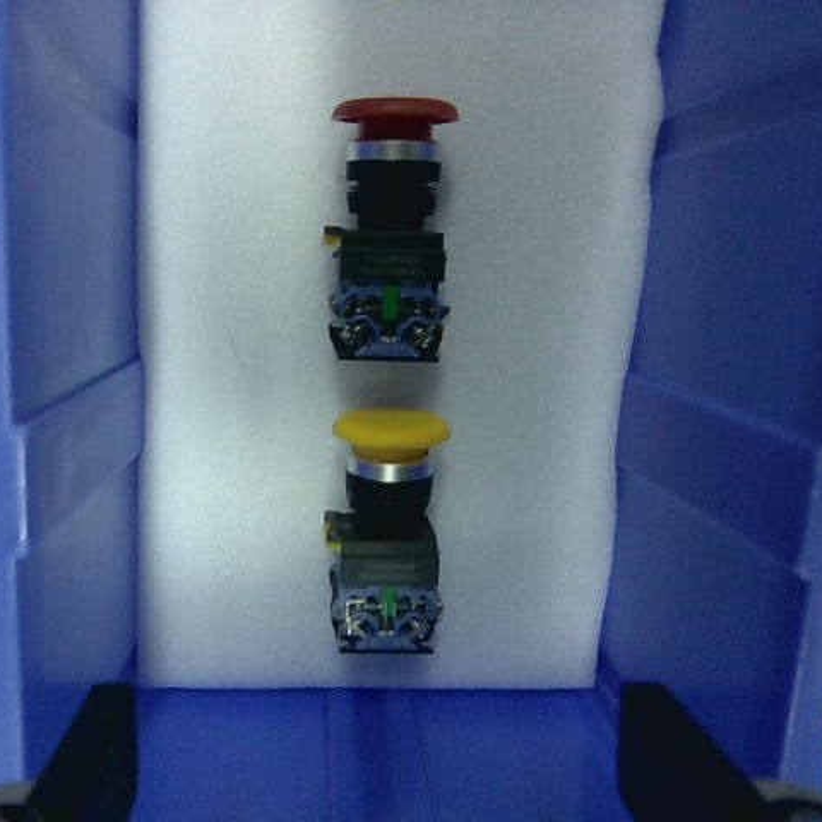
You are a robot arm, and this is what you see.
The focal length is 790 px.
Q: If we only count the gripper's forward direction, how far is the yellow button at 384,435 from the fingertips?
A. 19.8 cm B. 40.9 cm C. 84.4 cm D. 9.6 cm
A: D
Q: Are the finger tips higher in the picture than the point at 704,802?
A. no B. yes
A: B
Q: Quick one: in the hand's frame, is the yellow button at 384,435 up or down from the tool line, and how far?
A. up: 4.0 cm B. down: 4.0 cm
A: A
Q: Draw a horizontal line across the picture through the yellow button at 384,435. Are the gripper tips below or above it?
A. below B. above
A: A
